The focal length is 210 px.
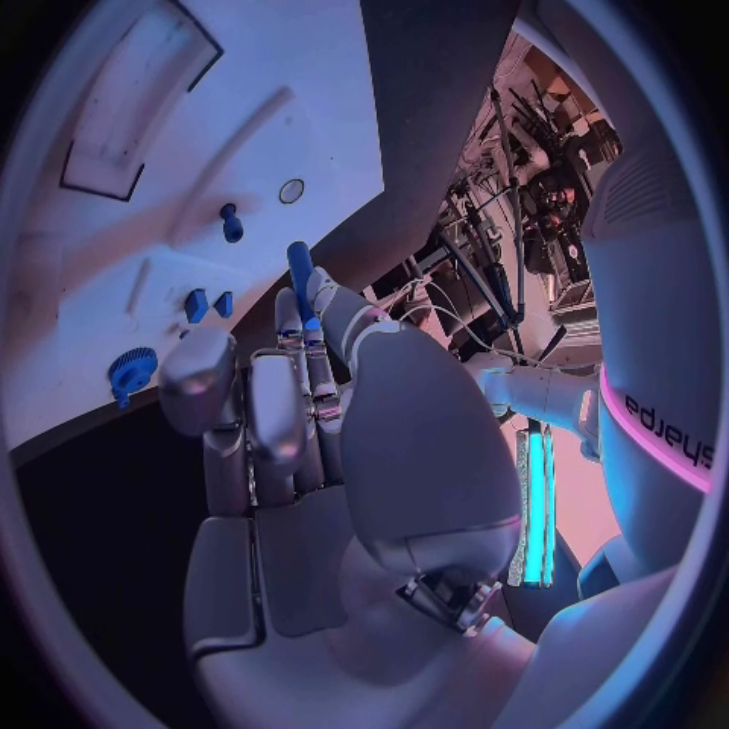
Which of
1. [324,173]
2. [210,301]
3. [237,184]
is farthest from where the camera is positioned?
[210,301]

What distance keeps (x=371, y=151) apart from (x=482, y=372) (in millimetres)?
409

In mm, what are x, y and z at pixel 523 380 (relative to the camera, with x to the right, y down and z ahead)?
(356, 27, 359)

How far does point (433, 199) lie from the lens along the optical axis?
321 mm

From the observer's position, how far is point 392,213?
289 millimetres

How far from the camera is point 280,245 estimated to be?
0.193m

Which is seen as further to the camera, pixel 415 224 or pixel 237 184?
pixel 415 224

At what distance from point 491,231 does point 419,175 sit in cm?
139.8

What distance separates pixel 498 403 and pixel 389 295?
1450mm

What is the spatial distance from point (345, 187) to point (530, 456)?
72.9cm

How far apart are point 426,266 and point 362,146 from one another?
127.8 cm

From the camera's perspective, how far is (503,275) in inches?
21.22

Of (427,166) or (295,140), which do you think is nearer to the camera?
(295,140)

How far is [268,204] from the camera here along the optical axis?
5.23 inches

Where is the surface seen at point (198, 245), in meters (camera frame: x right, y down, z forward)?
(-0.120, -0.072, 0.115)

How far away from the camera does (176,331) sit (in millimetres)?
178

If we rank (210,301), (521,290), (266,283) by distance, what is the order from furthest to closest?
(521,290)
(266,283)
(210,301)

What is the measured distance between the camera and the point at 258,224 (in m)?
0.145

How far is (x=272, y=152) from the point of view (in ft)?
0.318

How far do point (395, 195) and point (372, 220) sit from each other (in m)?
0.049

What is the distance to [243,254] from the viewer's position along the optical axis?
0.539 feet

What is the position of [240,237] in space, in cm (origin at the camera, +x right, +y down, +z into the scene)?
(-7.9, -6.8, 11.3)

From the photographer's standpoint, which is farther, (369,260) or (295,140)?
(369,260)
